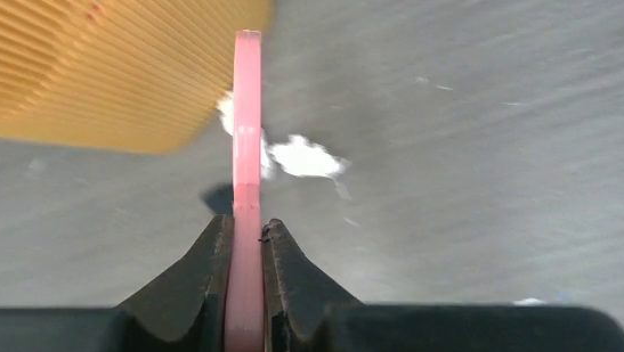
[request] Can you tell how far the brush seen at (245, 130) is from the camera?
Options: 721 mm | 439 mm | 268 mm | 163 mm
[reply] 163 mm
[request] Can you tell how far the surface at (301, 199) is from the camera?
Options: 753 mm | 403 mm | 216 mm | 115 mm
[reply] 403 mm
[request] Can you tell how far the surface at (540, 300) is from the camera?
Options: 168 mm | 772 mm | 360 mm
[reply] 360 mm
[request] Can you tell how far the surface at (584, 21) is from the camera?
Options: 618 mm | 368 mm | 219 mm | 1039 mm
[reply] 368 mm
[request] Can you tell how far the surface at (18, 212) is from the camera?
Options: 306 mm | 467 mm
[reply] 467 mm
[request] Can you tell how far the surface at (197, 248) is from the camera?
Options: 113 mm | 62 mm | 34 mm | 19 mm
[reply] 113 mm
